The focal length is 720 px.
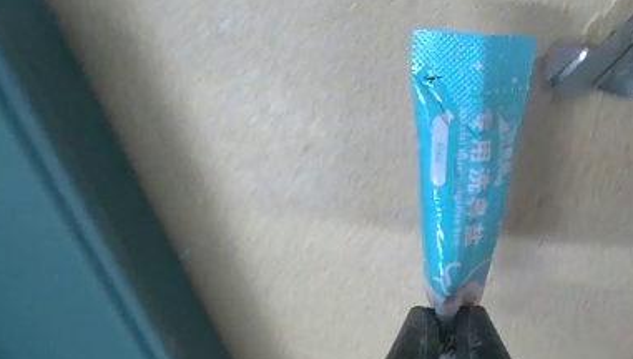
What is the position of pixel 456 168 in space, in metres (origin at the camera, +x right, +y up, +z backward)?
(0.025, 0.002, -0.125)

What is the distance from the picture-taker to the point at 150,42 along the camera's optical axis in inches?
6.49

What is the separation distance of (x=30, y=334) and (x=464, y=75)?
0.486 feet

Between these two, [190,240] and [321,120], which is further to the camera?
[190,240]

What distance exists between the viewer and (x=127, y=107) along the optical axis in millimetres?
173

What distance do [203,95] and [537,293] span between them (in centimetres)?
8.9

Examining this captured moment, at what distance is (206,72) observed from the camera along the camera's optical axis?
164 millimetres

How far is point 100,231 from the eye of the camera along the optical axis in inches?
6.17

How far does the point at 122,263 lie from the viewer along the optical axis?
161mm

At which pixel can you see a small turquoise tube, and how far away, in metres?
(471, 160), 0.124 metres

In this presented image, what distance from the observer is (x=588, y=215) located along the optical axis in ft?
0.51

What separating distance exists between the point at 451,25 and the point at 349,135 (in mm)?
33

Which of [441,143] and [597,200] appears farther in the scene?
[597,200]

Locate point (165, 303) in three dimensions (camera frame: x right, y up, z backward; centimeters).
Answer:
(-3.4, -2.9, -17.5)

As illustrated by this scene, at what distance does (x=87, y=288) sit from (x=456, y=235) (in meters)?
0.11

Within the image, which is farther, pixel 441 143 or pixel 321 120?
pixel 321 120

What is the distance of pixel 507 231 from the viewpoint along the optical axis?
163 millimetres

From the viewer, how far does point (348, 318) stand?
18.4cm
